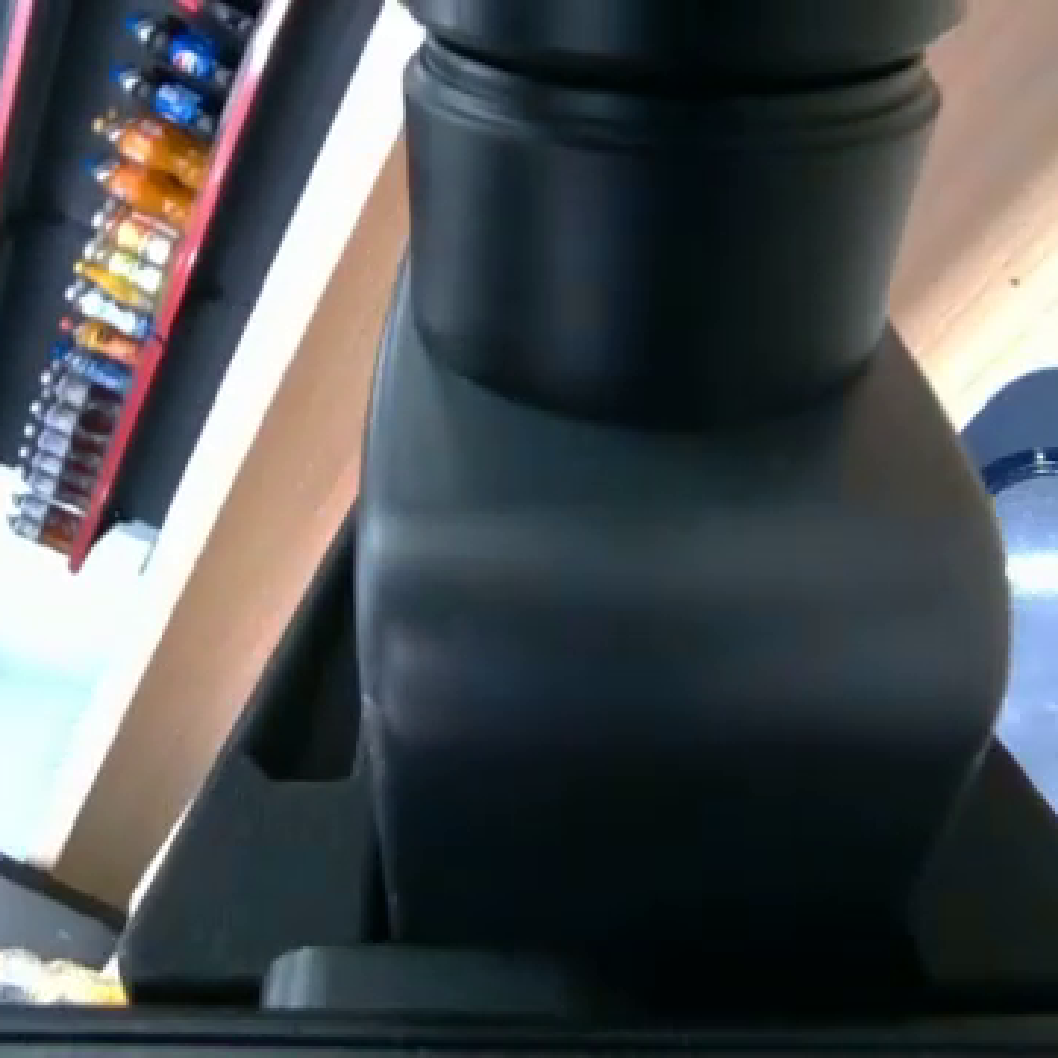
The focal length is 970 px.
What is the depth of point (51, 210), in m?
1.890
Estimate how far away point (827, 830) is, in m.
0.060
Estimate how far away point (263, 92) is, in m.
1.708
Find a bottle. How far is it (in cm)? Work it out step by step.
Position in the image: (133, 180)
Edge pixels: (89, 163), (190, 210)
Size in pixels = √((190 − 89)² + (210 − 163)²) = 111 px
Physical size ≈ 21.9 cm
Depth = focal length × physical size ÷ size in pixels = 970 × 21.9 ÷ 111 = 191.4 cm
